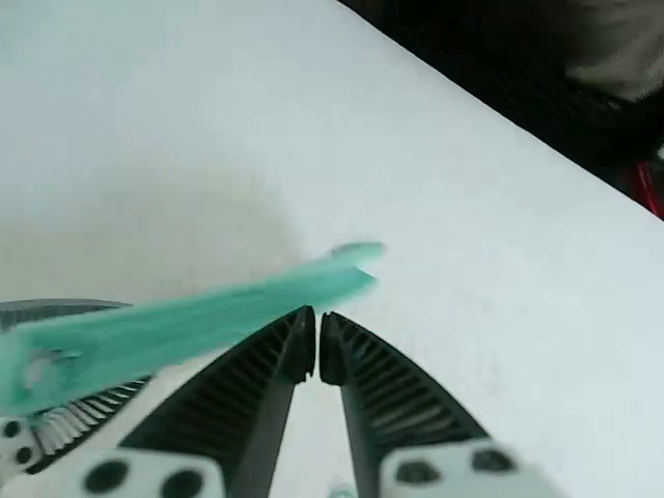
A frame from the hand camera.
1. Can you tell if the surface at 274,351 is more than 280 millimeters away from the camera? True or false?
false
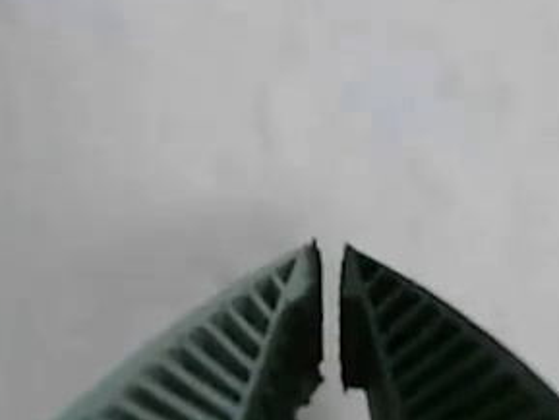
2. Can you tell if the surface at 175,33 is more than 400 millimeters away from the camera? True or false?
false
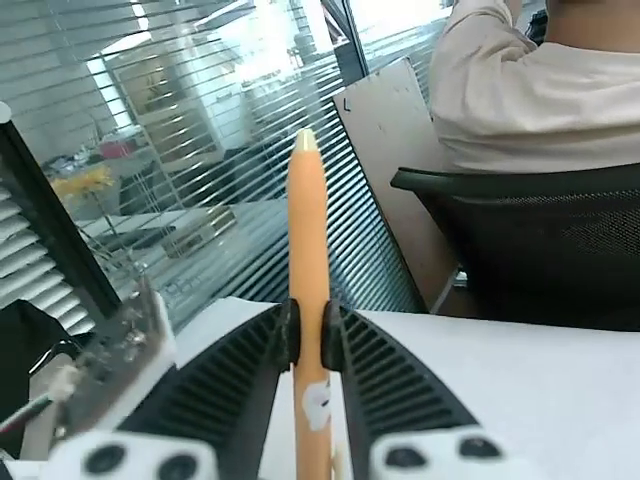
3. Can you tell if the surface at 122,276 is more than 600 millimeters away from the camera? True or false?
true
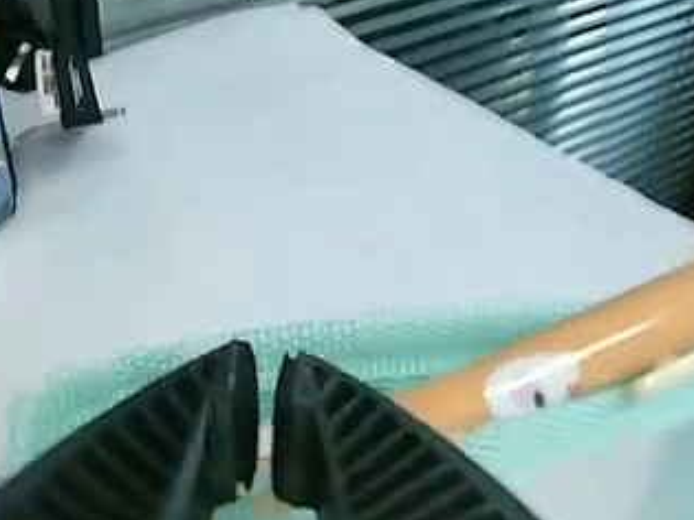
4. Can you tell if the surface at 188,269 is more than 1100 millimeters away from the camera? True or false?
false
